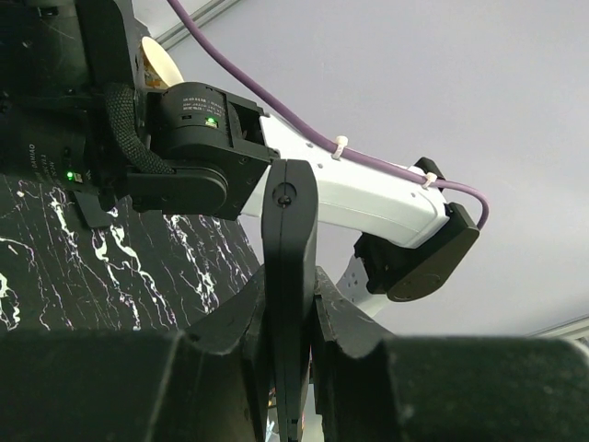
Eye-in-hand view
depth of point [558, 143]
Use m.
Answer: roughly 0.741 metres
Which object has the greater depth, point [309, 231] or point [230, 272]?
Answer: point [230, 272]
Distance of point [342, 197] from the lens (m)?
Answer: roughly 0.268 metres
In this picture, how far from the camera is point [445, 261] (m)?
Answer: roughly 0.336 metres
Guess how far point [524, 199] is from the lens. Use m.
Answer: roughly 0.767 metres
